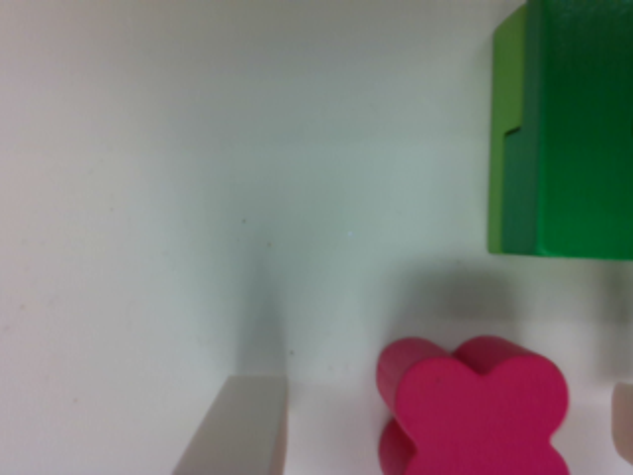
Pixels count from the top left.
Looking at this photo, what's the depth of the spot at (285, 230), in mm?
158 mm, roughly.
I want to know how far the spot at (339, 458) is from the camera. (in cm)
Roughly 16.0 cm.
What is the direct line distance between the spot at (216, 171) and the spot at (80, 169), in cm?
My estimate is 3.4 cm.
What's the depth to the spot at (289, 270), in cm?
15.8 cm, roughly.
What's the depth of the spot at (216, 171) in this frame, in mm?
Close to 157 mm.
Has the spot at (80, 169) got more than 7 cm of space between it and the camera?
Yes
